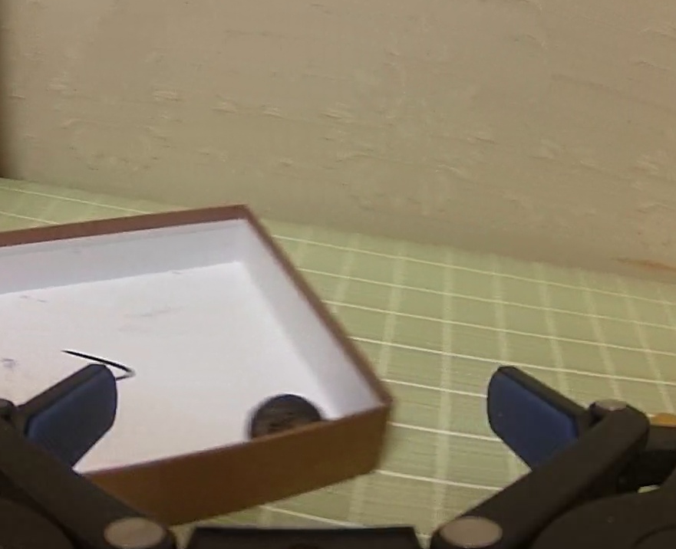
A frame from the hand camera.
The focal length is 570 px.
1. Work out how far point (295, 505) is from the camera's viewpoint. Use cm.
about 24.1 centimetres
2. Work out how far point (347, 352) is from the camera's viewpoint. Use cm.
about 27.8 centimetres
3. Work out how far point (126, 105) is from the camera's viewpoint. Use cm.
about 47.0 centimetres
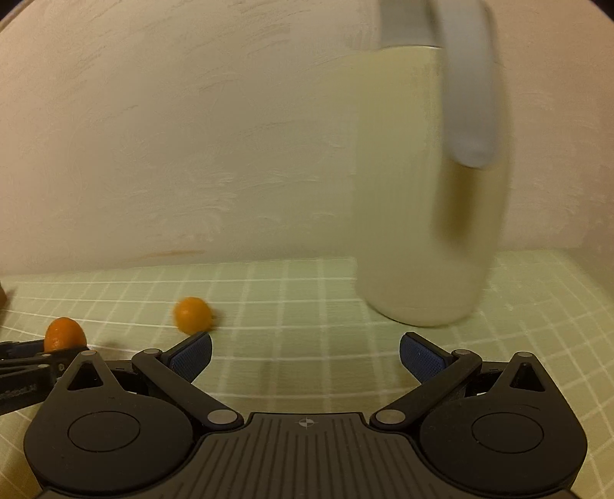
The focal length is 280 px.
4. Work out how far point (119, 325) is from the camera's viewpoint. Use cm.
about 24.4 centimetres
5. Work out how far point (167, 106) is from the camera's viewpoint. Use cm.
about 25.8 centimetres
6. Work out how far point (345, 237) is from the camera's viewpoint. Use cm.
about 34.2 centimetres
